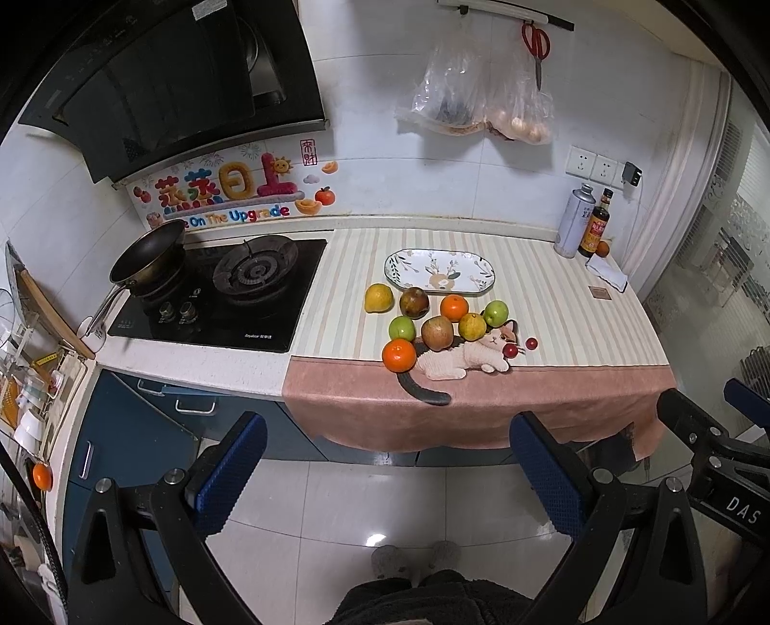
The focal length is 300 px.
Along a one-metre shelf, which could you line up more of, end to end: the floral plate seen at 431,269 or the orange seen at 399,356?
(a) the orange
(b) the floral plate
a
Which would need a bigger patch of clear table to be put down, the orange seen at 399,356 or the floral plate seen at 431,269?
(a) the floral plate
(b) the orange
a
